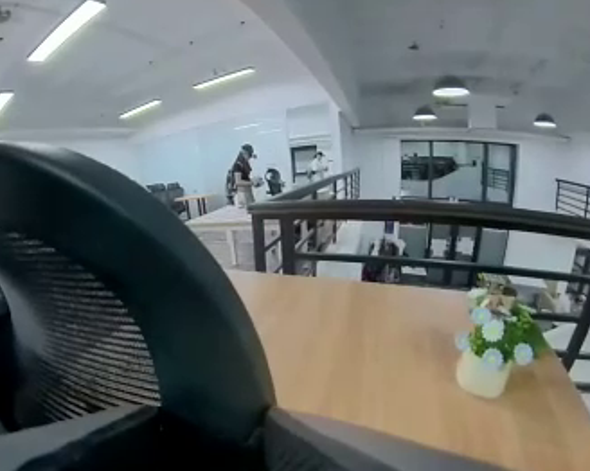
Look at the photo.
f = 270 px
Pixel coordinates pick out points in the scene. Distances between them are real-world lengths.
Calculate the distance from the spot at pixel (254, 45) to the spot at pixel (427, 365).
That's roughly 547.4 cm.
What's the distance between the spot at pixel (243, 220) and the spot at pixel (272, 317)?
Looks like 166.6 cm.
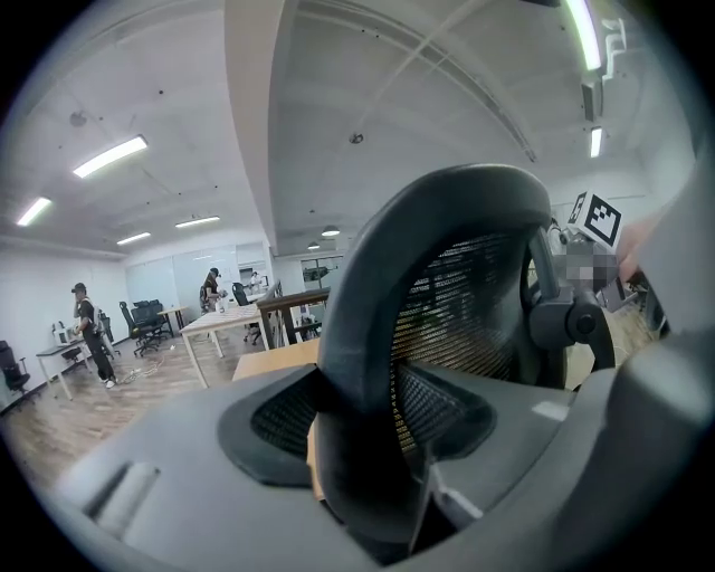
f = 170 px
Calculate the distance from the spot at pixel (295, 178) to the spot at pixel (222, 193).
That's roughly 206.7 cm.
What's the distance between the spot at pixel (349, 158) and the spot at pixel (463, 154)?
Looks like 271.6 cm.
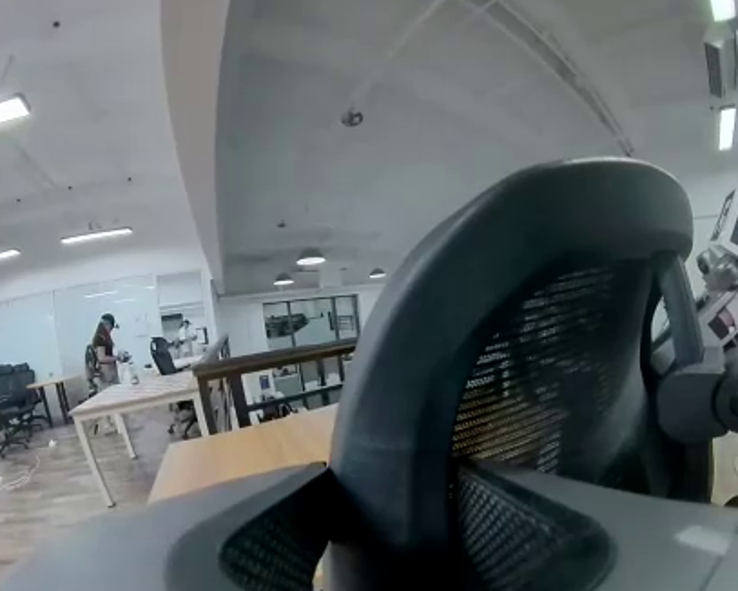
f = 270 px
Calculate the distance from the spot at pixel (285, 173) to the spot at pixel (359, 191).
That's roughly 142.7 cm.
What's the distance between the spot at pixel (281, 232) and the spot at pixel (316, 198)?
Looks like 159.6 cm.
